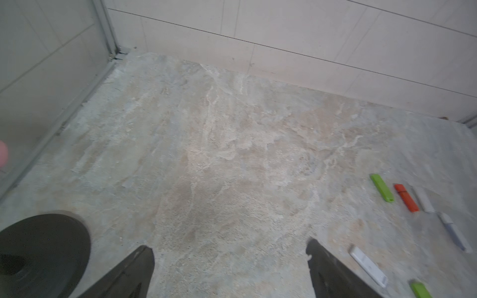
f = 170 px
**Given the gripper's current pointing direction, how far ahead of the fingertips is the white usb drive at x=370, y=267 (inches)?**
About 3.6 inches.

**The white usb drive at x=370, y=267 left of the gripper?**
No.

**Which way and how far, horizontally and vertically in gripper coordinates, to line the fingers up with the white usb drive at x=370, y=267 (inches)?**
8.4 inches to the right, then 6.6 inches down.

